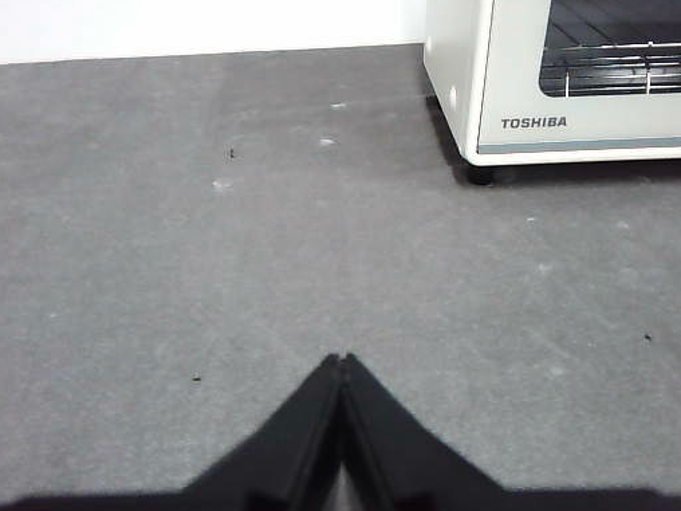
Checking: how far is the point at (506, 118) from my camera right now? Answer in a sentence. The z-distance from the camera to the point at (506, 118) is 37.9 cm.
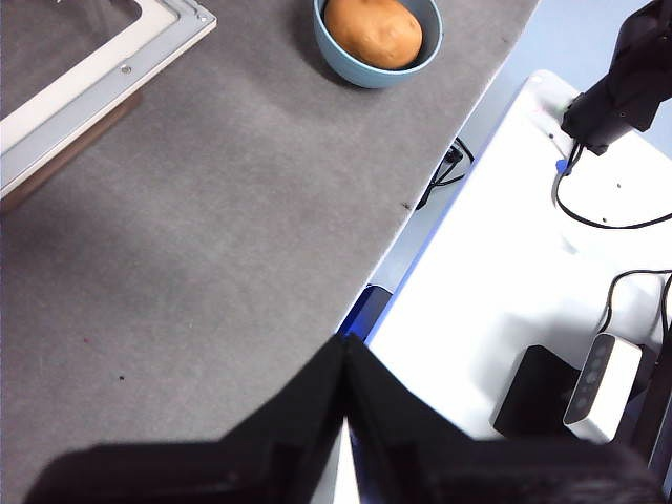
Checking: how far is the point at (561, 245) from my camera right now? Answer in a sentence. The z-distance from the camera to the point at (561, 245) is 47.2 cm.
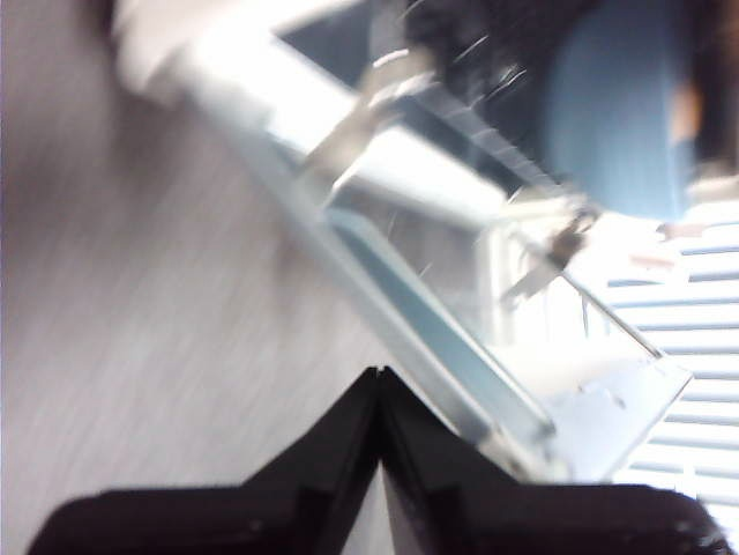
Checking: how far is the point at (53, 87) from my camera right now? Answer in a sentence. The z-distance from the camera to the point at (53, 87) is 17.7 cm.
